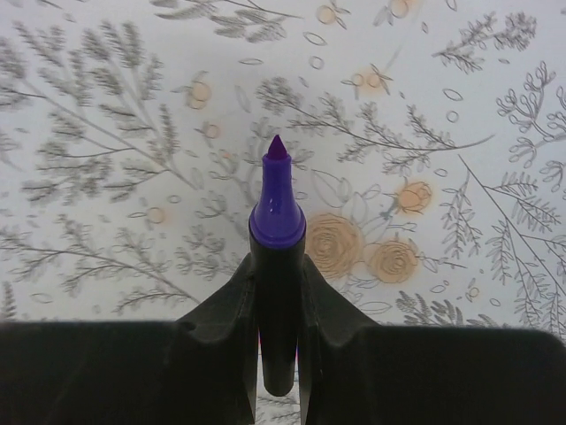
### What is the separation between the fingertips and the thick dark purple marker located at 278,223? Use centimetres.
Roughly 6 cm.

